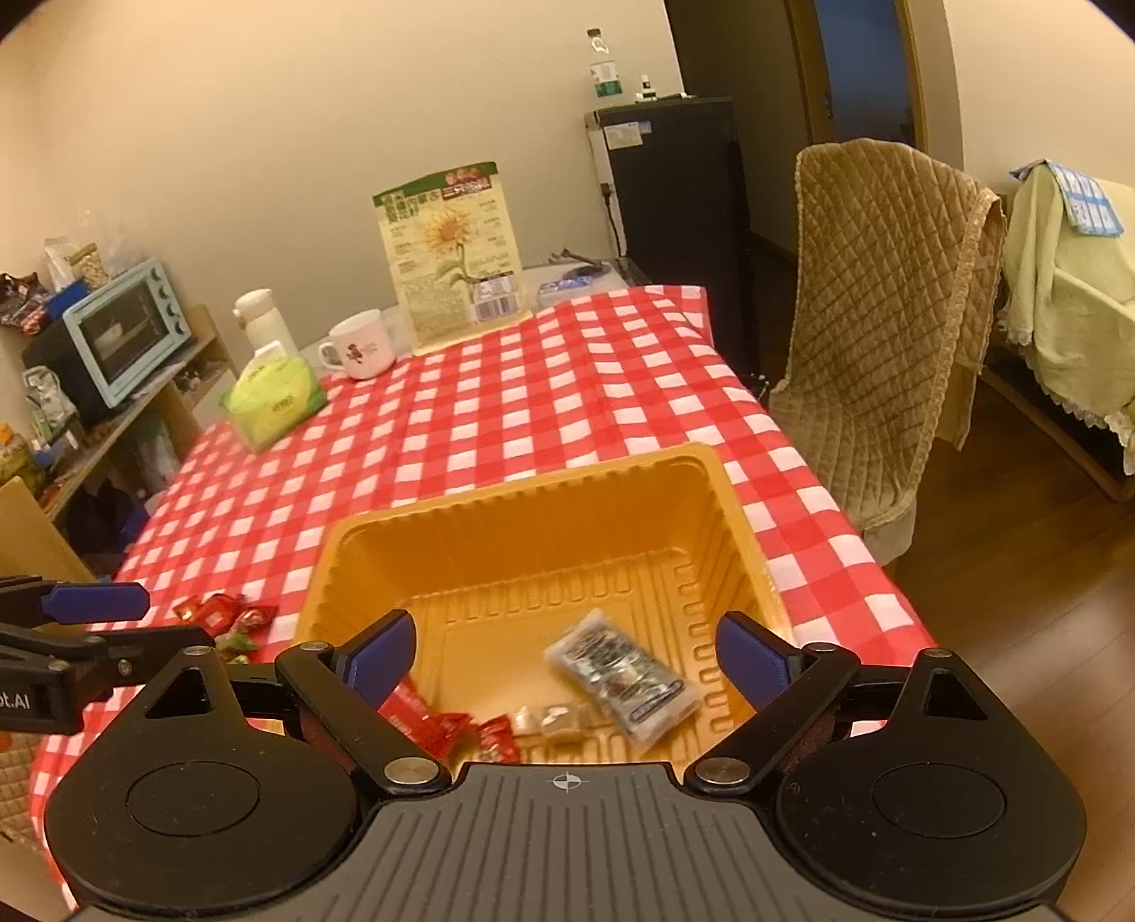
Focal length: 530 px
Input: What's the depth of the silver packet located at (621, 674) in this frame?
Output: I'd say 10.9 in.
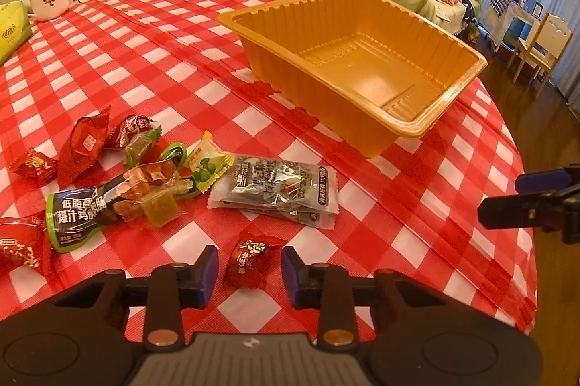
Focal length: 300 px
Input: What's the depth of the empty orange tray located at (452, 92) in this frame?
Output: I'd say 8.3 in.
